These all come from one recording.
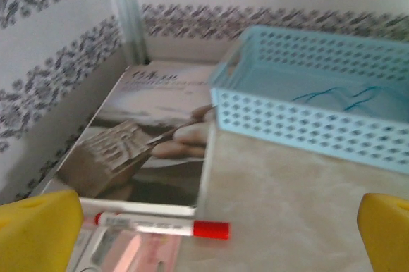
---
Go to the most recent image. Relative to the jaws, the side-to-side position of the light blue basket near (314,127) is 12 centimeters to the right.
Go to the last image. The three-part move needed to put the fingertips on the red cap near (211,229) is 1 centimeter to the left, 16 centimeters down and 13 centimeters forward.
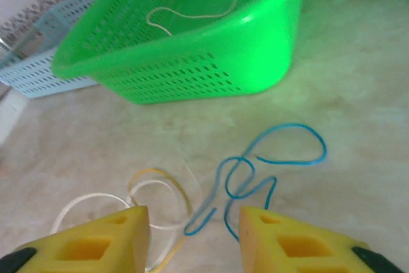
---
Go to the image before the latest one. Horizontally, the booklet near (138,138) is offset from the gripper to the left.
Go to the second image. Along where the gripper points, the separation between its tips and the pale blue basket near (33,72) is 36 centimeters.
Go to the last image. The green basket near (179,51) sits 17 centimeters from the camera.
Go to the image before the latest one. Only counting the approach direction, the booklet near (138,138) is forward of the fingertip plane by 23 centimeters.
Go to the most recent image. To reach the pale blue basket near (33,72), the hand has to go left.
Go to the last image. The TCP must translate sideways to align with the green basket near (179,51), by 1 centimeter to the left.
